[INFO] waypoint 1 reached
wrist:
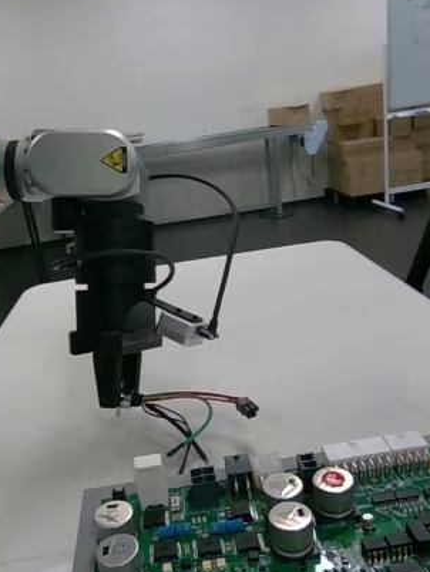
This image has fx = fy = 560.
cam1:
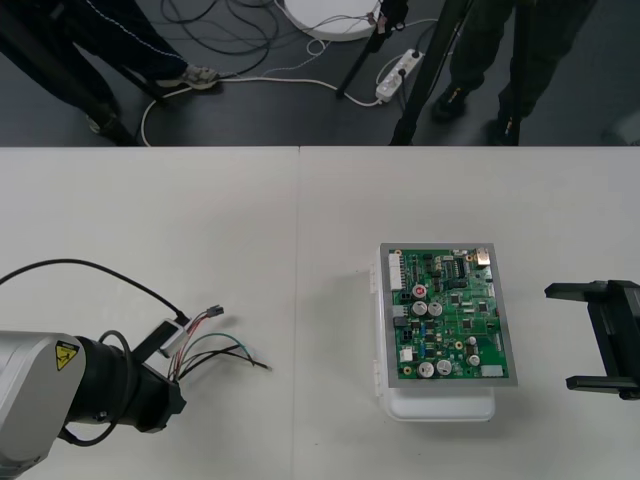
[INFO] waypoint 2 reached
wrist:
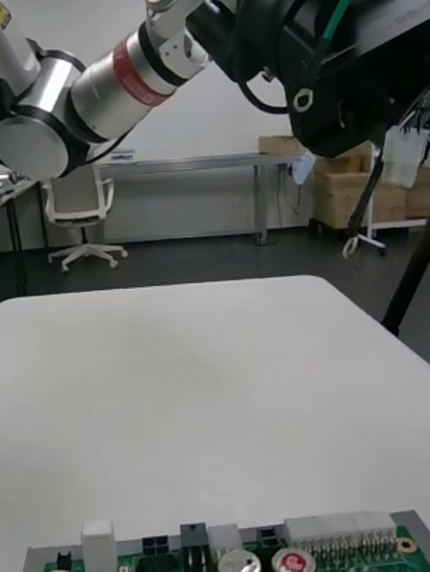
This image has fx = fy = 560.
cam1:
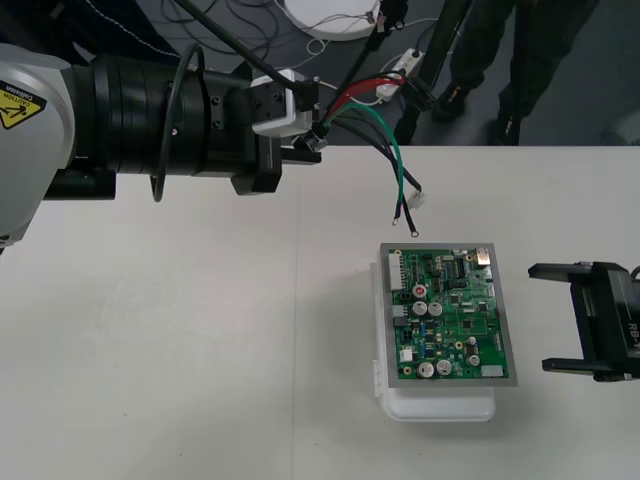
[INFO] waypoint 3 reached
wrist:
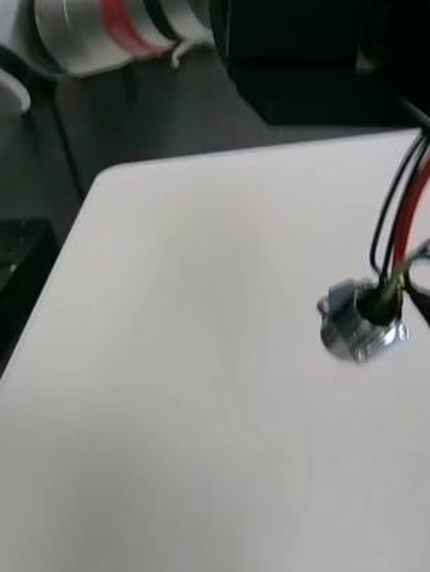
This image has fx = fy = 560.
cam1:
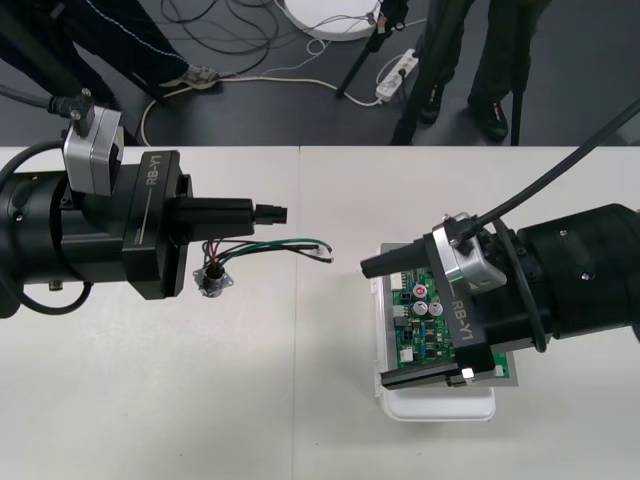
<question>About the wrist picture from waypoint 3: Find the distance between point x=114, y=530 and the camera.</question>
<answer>I'd estimate 46 cm.</answer>
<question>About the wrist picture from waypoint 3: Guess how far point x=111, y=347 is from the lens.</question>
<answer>66 cm, roughly.</answer>
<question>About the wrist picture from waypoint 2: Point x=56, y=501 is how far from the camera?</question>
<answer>52 cm or so.</answer>
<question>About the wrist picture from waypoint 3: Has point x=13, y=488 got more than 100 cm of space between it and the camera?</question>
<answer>No</answer>
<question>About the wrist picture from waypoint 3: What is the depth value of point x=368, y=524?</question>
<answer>44 cm.</answer>
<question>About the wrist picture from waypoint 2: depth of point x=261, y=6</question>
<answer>Approximately 40 cm.</answer>
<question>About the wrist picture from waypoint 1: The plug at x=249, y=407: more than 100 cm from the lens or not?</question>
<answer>No</answer>
